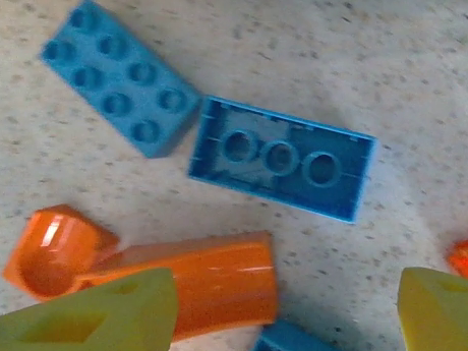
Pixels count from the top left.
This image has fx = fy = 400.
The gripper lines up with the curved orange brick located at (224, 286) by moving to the left.
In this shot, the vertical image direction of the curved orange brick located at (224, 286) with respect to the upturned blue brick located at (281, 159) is down.
